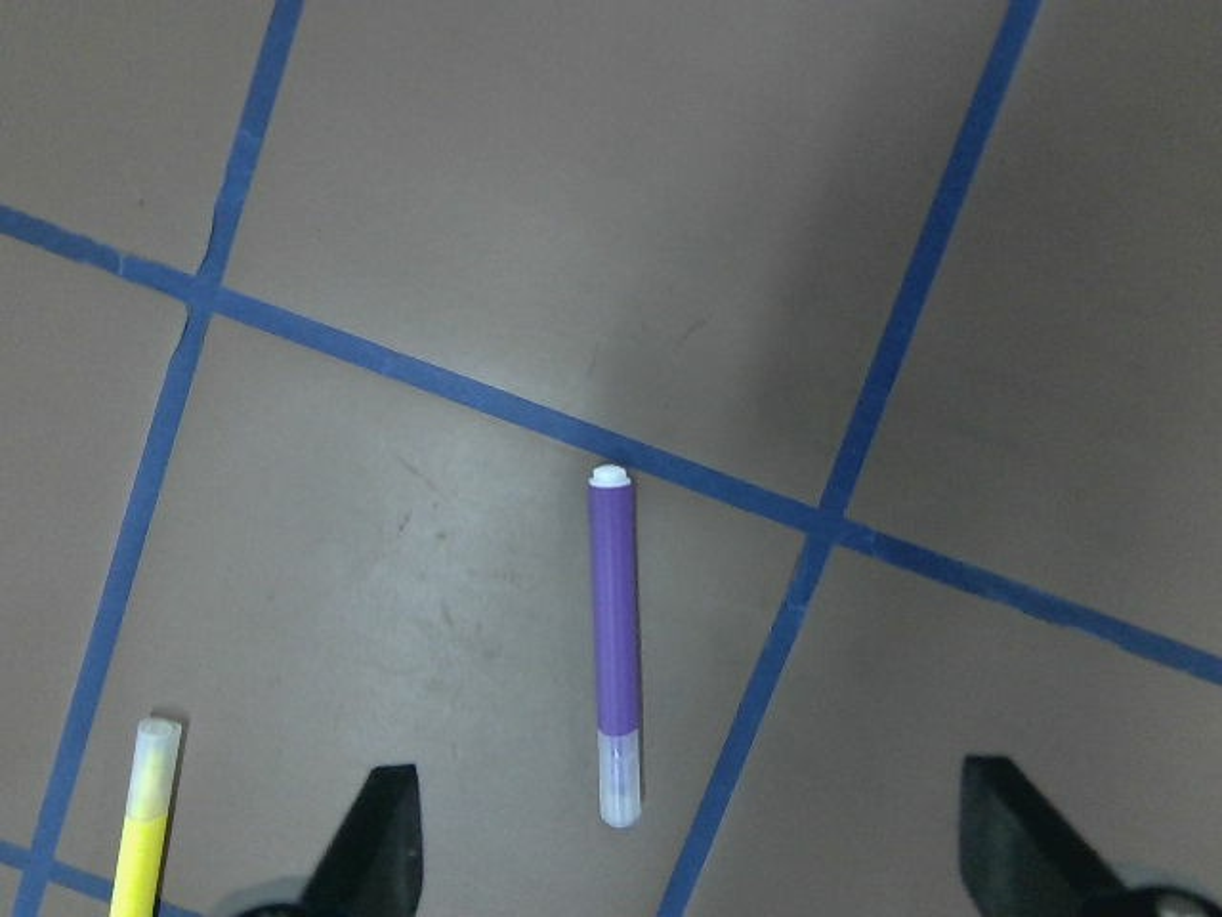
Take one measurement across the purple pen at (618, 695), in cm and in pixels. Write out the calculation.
Physical size ≈ 14.3 cm
Edges: (610, 464), (623, 825)
Size in pixels = √((623 - 610)² + (825 - 464)²) = 361 px
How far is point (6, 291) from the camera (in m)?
0.33
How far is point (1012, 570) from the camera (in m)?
0.33
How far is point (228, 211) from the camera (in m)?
0.32
